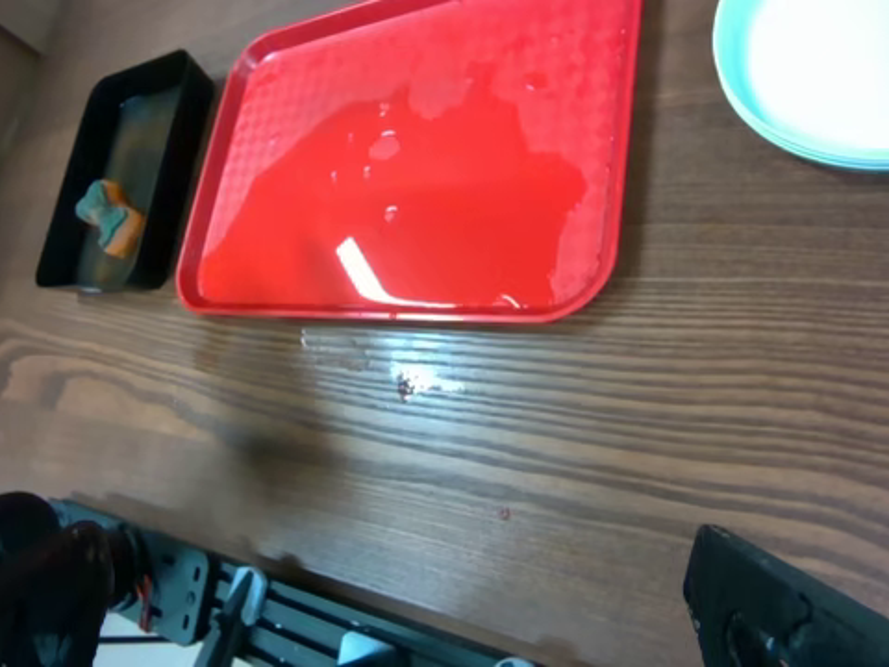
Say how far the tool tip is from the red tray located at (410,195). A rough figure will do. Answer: The fingertips are 403mm from the red tray.
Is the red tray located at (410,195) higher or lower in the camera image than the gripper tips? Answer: The red tray located at (410,195) is higher in the camera image.
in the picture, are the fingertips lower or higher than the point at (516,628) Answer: In the picture, the fingertips appear higher than the point at (516,628).
